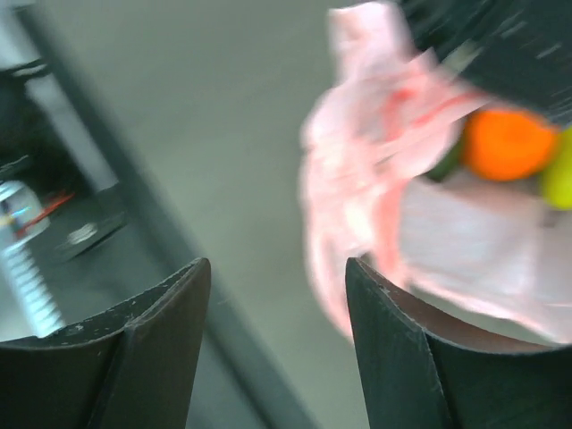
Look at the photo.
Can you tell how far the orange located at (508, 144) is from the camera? It's roughly 30.9 cm from the lens.
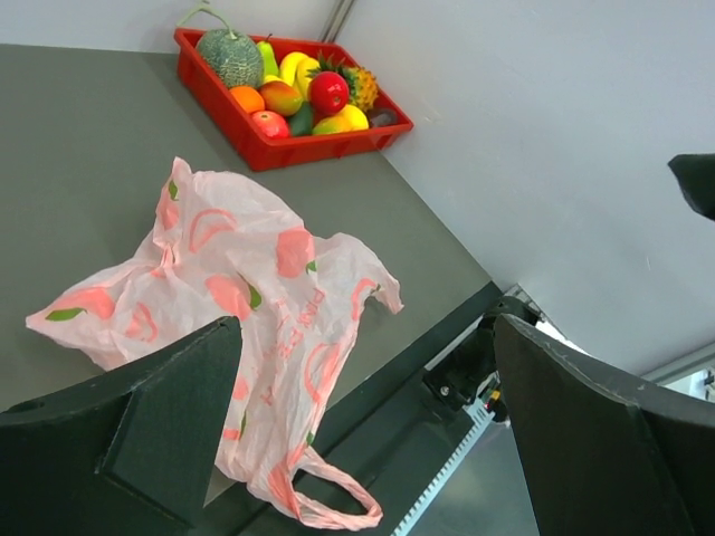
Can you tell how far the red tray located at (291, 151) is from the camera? It's roughly 74.8 cm from the lens.
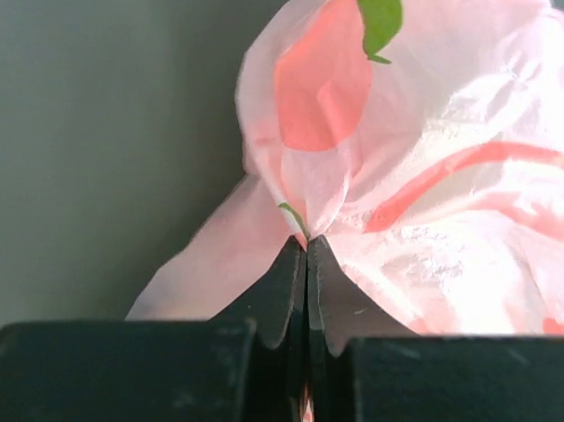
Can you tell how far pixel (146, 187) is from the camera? It's roughly 23.8 cm from the lens.
